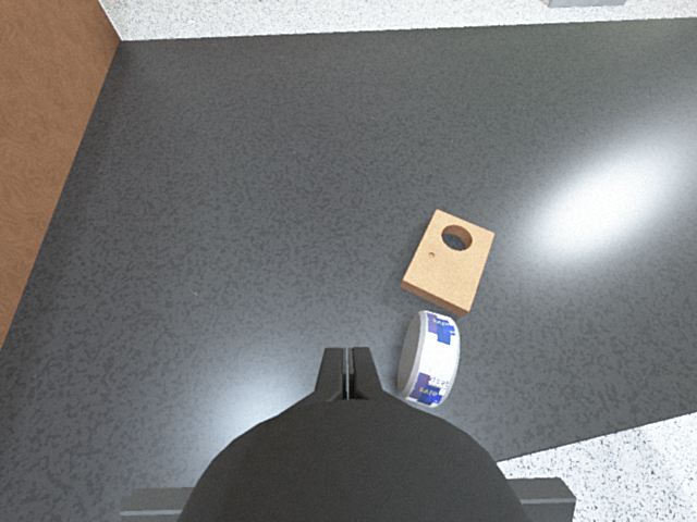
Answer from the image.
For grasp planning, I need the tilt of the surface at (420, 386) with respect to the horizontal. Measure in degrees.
50
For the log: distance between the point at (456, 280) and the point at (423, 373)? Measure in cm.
14.5
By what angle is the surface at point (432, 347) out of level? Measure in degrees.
2
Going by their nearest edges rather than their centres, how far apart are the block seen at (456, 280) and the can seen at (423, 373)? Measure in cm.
3.6
